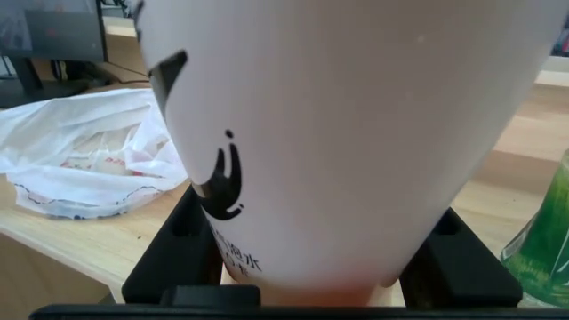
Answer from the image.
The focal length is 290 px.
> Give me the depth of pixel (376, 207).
roughly 5.7 cm
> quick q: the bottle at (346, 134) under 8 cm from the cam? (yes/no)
yes
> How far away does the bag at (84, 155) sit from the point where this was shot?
roughly 51.2 cm
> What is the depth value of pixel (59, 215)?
roughly 38.3 cm
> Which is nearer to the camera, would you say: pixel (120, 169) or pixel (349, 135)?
pixel (349, 135)
